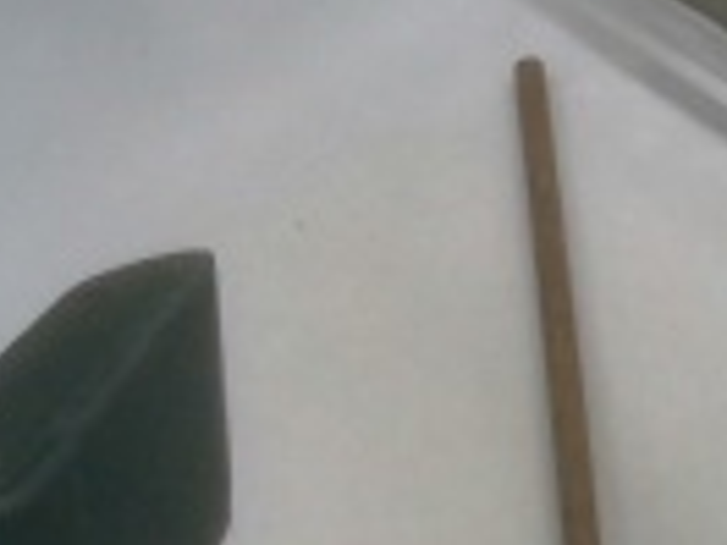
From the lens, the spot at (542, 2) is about 11 inches away.
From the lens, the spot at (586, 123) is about 10 inches away.
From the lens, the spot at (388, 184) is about 10 inches away.
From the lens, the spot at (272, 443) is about 9 inches away.
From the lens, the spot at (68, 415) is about 3 inches away.
